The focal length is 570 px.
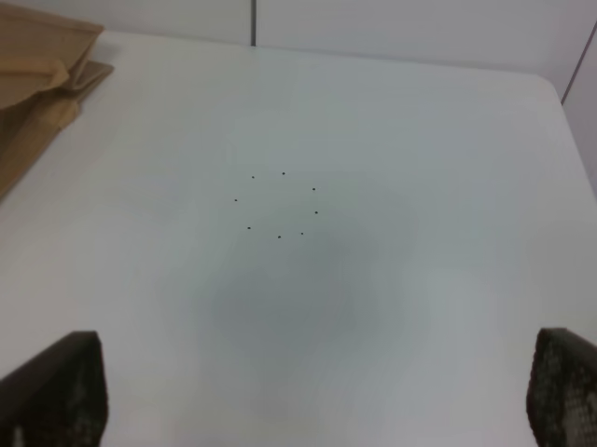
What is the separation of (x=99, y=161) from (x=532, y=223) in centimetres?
40.9

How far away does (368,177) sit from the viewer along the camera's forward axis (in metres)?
0.55

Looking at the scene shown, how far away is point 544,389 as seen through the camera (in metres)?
0.11

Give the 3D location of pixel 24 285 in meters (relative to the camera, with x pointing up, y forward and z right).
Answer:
(-0.048, 0.448, -0.215)

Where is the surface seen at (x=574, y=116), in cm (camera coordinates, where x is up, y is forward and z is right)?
(13.7, 73.2, 34.9)

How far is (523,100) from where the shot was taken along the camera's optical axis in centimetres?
65.5

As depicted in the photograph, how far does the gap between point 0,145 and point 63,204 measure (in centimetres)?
10.0

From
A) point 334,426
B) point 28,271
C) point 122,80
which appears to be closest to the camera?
point 334,426

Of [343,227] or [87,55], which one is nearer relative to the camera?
[343,227]

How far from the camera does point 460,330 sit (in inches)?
17.50

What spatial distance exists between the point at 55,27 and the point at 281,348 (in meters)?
0.45

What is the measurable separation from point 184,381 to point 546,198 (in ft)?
1.23

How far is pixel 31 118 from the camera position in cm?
57.6

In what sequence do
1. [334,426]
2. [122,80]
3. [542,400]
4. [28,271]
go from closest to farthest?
[542,400] → [334,426] → [28,271] → [122,80]

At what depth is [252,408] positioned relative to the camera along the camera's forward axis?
39.3 centimetres

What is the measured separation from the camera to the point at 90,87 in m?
0.62

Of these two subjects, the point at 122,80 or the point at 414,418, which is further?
the point at 122,80

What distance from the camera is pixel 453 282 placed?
1.559 feet

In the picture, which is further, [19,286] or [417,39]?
[417,39]

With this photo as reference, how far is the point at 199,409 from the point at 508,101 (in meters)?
0.48

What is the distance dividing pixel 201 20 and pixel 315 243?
0.35m

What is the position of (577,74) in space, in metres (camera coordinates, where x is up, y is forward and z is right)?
(0.183, 0.696, 0.336)

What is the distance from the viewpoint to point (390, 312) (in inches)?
17.76
